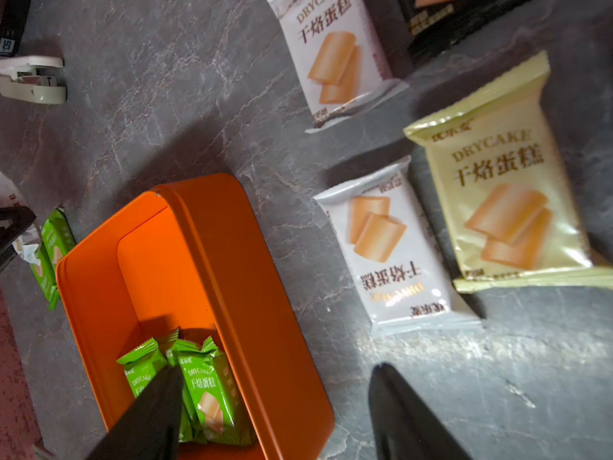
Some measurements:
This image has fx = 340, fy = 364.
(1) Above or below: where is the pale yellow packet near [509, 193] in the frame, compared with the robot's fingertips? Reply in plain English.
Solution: The pale yellow packet near [509, 193] appears above the robot's fingertips in the frame.
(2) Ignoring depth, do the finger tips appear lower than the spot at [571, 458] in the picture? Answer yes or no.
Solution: No.
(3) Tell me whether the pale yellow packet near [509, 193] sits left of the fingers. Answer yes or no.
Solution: no
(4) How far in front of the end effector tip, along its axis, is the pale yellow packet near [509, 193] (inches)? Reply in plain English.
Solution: Only counting the approach direction, the pale yellow packet near [509, 193] is forward of the fingertip plane by 2 inches.
